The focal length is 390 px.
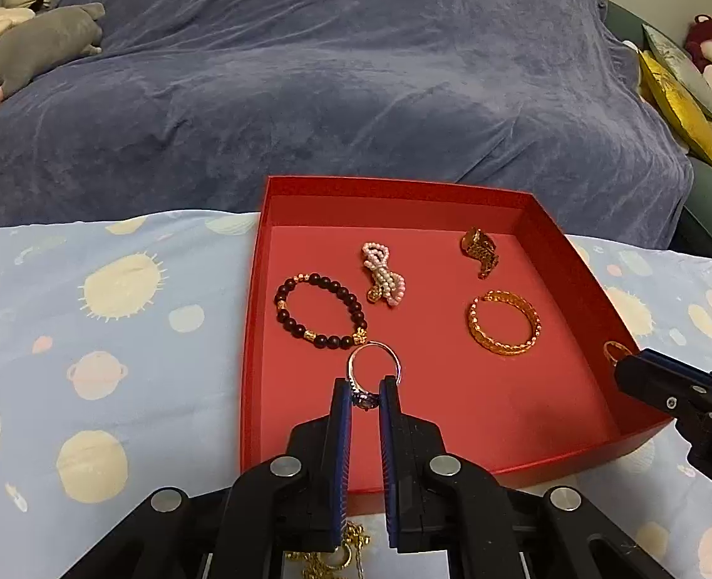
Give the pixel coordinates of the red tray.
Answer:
[567, 250]

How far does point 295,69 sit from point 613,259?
658 millimetres

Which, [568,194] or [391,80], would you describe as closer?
[391,80]

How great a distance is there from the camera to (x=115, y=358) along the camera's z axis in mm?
209

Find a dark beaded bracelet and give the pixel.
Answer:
(320, 311)

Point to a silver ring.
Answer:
(374, 365)

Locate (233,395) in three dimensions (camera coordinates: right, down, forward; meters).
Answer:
(-0.070, 0.060, 0.208)

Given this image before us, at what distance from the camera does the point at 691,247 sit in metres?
0.827

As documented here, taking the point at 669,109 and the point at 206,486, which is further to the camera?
the point at 669,109

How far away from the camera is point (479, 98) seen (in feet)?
2.408

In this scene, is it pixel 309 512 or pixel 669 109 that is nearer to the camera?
pixel 309 512

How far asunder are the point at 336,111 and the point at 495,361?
22.70 inches

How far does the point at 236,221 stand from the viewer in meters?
0.318

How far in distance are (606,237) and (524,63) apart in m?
0.562

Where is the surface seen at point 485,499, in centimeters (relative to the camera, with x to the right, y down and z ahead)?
(2.5, 4.1, 6.5)

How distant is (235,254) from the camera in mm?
291

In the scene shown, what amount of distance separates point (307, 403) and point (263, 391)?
0.026m

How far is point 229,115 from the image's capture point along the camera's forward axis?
63.5 centimetres

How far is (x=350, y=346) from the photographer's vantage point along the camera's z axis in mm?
245

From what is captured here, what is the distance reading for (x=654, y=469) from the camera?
19.3 centimetres

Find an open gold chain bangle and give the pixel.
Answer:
[504,324]
